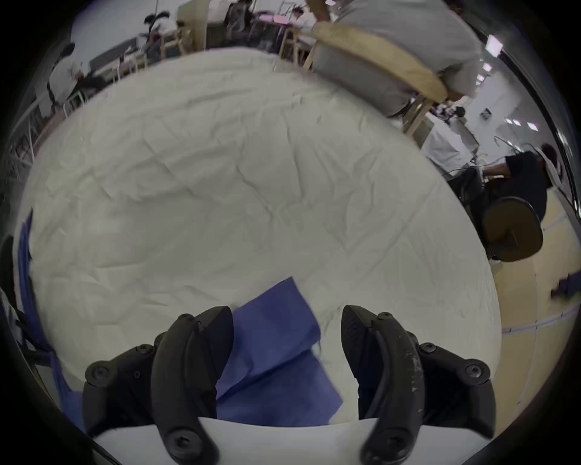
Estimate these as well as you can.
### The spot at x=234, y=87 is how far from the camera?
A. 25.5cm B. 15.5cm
A

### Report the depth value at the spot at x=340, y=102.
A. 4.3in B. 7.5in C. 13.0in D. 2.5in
C

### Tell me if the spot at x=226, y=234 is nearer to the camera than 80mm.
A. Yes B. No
B

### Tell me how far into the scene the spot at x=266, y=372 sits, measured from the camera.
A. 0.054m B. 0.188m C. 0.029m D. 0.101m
D

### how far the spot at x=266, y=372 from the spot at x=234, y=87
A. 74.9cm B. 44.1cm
B

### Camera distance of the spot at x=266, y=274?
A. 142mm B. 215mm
A

